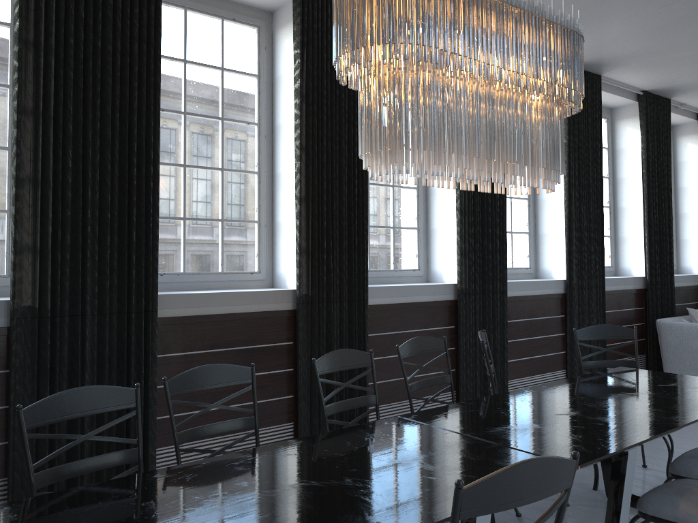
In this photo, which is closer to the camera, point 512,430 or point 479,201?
point 512,430

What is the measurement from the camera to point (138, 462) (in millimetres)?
2156

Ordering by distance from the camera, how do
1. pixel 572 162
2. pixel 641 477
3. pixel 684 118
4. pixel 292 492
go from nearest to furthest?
pixel 292 492, pixel 641 477, pixel 572 162, pixel 684 118

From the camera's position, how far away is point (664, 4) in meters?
4.53

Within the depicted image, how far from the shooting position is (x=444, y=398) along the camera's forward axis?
4.79m

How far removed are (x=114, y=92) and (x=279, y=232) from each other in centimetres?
144

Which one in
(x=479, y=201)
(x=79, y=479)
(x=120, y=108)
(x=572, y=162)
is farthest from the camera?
(x=572, y=162)

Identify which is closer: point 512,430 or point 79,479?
point 512,430

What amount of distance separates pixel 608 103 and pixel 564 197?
177cm

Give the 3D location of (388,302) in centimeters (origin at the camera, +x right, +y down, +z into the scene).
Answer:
(30, 48, 448)

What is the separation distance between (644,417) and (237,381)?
5.84ft

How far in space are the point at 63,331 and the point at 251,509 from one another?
71.8 inches

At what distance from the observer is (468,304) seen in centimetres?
493

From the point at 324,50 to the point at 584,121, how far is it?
10.4 ft

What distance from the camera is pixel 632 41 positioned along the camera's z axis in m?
5.29

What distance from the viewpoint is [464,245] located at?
4.92 metres

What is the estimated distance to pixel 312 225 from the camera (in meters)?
4.01

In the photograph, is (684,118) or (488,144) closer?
(488,144)

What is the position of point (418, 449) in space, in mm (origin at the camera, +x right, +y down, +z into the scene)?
(253, 777, 2206)

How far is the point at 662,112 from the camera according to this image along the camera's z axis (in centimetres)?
702

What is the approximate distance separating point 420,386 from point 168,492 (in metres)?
1.86

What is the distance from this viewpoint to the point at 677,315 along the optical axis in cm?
725

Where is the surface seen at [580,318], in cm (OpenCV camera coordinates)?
(225, 79, 587)
